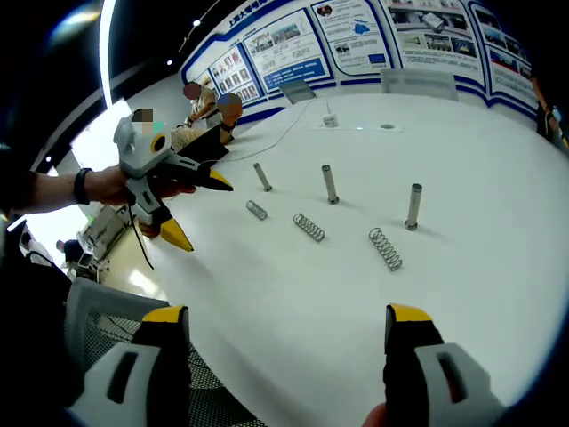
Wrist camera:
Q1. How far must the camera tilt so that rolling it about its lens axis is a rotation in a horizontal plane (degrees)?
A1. 52°

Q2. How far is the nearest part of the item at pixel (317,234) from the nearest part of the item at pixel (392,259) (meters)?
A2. 0.054 metres

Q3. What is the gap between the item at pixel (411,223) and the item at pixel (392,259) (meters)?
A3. 0.030 metres

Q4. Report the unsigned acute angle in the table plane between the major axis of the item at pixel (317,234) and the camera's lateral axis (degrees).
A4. 61°

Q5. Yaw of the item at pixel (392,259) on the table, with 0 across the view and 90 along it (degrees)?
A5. 84°

